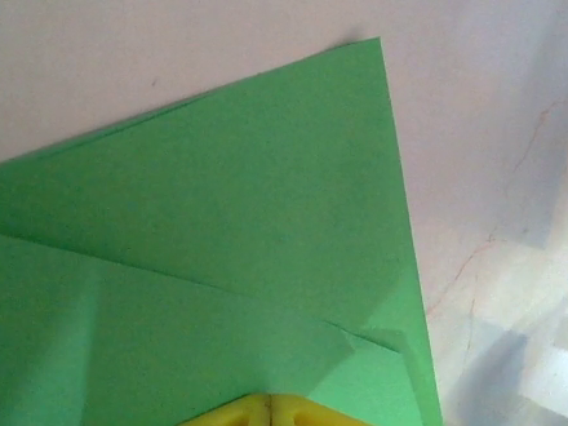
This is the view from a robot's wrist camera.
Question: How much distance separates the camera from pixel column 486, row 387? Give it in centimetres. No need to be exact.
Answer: 19

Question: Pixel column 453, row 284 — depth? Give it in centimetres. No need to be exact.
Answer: 15

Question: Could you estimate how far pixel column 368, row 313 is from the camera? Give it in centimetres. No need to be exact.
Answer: 11

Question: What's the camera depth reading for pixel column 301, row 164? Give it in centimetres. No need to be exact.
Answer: 8

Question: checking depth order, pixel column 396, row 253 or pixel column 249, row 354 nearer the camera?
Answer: pixel column 249, row 354

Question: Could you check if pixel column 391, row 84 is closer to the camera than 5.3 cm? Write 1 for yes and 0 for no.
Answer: 0

